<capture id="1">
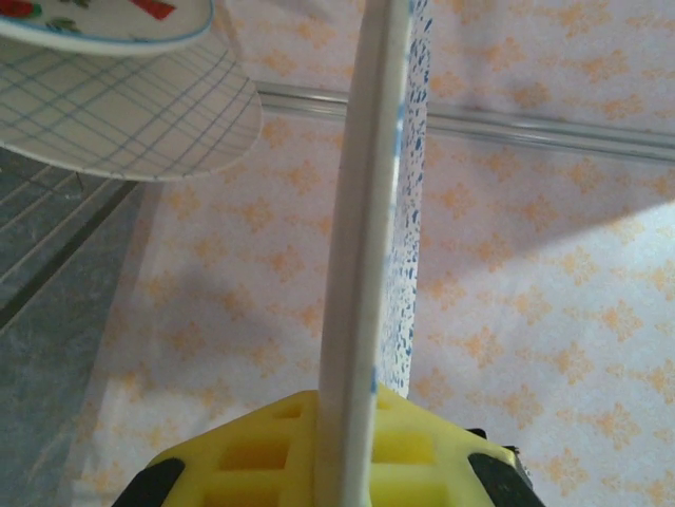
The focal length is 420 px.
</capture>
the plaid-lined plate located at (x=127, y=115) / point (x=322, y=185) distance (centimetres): 39.8
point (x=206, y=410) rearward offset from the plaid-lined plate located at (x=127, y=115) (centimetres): 31.9
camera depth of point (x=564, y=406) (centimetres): 56.9
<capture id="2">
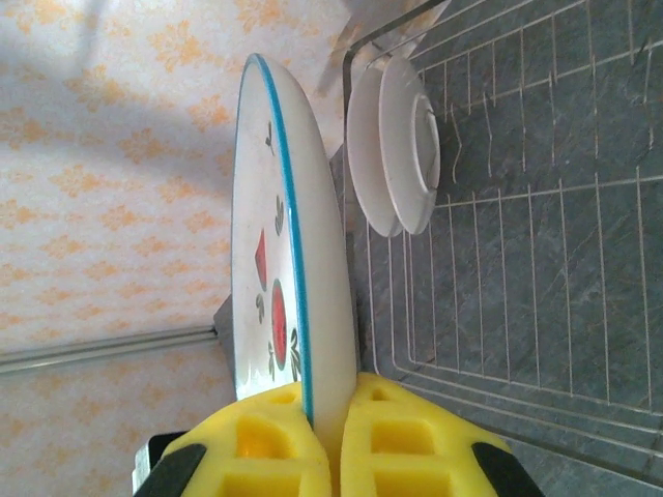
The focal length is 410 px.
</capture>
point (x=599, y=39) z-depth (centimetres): 37.5
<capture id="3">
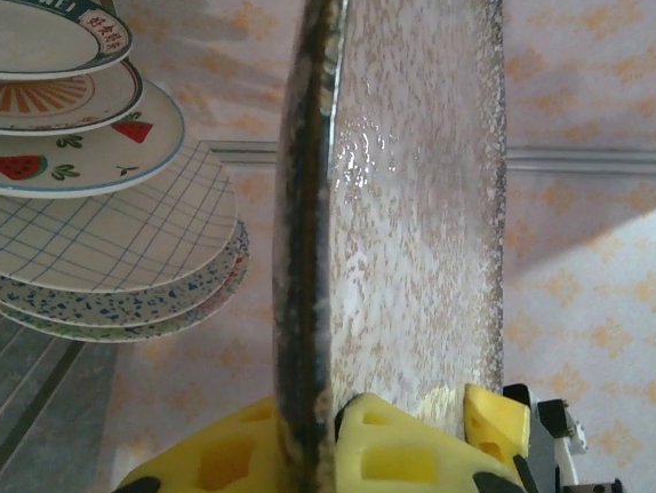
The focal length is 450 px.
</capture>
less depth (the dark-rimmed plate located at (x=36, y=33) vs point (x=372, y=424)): point (x=372, y=424)
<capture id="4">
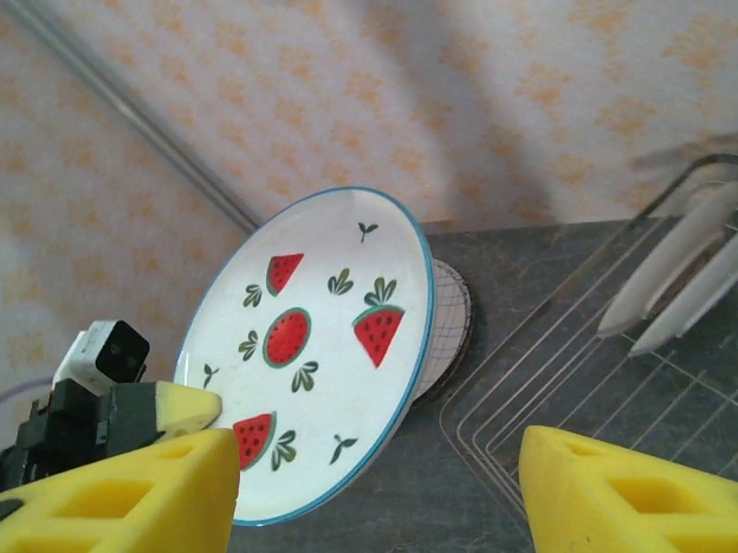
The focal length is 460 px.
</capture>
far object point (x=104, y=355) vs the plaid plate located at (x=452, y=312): plaid plate located at (x=452, y=312)
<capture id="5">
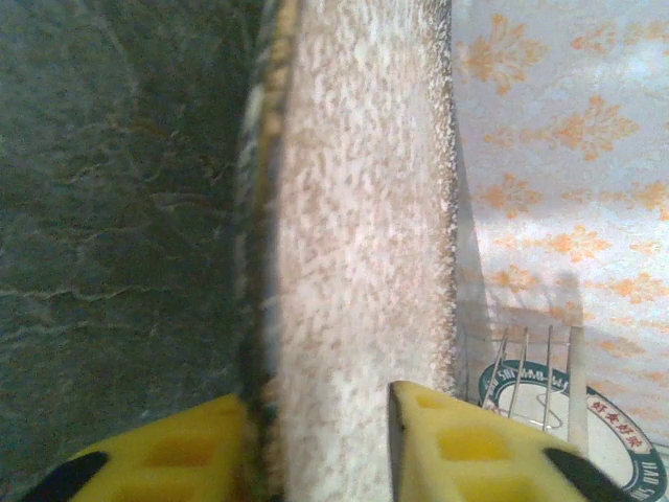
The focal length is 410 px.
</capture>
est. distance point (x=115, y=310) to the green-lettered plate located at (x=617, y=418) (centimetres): 53.7
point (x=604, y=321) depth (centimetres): 50.0
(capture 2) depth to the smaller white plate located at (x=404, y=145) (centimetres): 36.3
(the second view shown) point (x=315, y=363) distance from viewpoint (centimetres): 7.4
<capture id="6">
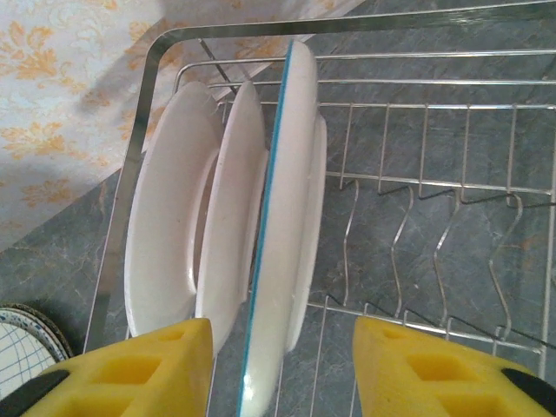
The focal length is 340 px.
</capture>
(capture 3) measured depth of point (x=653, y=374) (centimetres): 62.6
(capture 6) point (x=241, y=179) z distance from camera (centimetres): 15.8
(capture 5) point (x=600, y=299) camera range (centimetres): 47.0
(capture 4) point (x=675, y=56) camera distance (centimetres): 42.2
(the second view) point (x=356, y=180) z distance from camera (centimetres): 38.7
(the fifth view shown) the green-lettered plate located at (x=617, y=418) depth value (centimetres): 44.7
